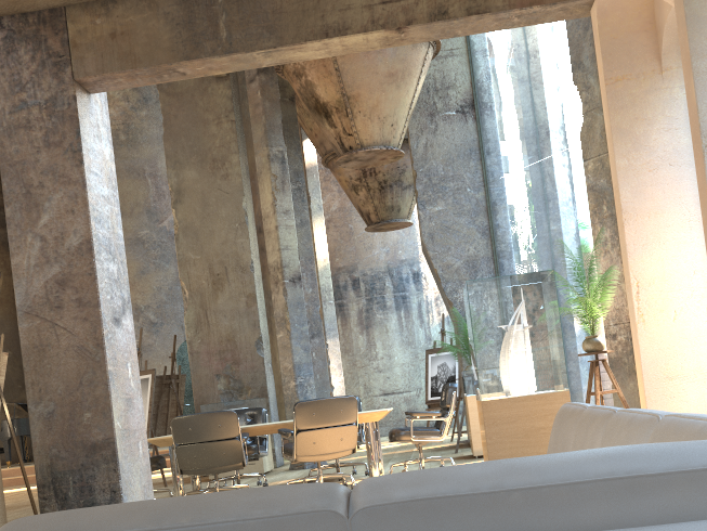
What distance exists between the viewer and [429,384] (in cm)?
1586

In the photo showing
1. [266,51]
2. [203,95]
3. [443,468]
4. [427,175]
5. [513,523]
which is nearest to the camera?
[513,523]

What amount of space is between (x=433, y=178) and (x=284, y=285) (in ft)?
8.23

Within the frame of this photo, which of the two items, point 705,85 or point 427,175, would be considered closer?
point 705,85

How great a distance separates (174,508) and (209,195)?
42.2 ft

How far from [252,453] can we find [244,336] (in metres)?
3.69

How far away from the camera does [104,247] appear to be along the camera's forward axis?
23.0 ft

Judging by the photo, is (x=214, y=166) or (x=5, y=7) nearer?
(x=5, y=7)

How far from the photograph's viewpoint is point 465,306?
12652 mm

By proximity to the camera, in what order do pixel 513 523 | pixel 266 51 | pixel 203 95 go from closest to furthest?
pixel 513 523
pixel 266 51
pixel 203 95

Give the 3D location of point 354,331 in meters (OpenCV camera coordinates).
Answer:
(0.02, 1.38, 20.00)

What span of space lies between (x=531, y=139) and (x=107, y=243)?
42151 millimetres

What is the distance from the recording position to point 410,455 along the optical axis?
12589mm

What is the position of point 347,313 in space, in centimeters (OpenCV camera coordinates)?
(-14, 102, 2008)

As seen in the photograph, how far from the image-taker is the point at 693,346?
20.9 ft

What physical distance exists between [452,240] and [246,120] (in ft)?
33.2

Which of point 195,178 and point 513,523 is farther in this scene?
point 195,178

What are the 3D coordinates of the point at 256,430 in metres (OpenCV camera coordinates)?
(-0.95, 1.61, 9.16)

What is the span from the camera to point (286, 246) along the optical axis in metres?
12.9

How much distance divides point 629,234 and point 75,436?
160 inches

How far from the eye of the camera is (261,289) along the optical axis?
1416 cm

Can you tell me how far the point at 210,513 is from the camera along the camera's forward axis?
4.16ft

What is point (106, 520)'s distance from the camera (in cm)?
129
